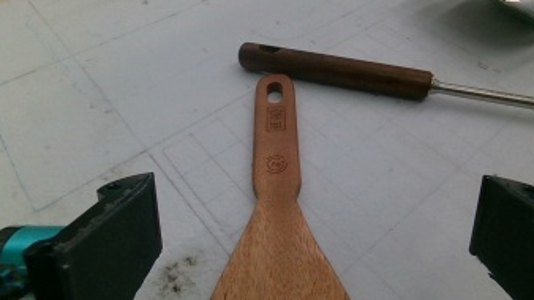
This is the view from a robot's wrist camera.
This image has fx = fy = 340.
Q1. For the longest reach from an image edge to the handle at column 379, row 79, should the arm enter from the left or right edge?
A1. left

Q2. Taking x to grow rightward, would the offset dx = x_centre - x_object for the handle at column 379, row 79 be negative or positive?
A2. negative

